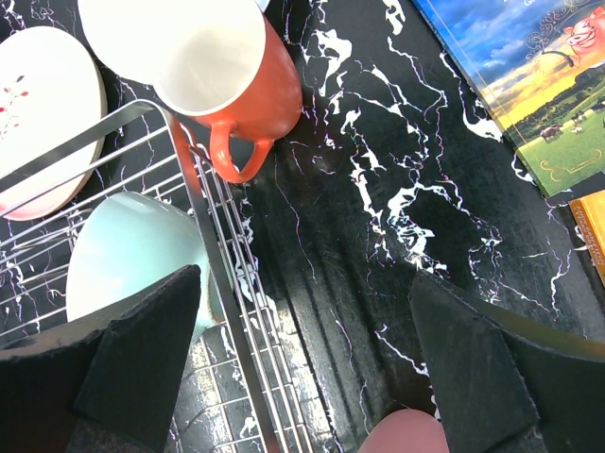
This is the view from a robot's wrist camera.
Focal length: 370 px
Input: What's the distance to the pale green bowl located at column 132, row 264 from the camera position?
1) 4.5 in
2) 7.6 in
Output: 2)
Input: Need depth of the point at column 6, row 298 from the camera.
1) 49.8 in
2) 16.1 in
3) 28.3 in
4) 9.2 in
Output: 2)
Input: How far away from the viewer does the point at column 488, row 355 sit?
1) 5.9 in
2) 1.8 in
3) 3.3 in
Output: 3)
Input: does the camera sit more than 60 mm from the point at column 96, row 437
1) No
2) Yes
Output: 2)
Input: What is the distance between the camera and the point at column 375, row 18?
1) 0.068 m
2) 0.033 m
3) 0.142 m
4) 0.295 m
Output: 4)
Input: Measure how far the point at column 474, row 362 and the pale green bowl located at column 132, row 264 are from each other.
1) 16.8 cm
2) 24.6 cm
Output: 1)
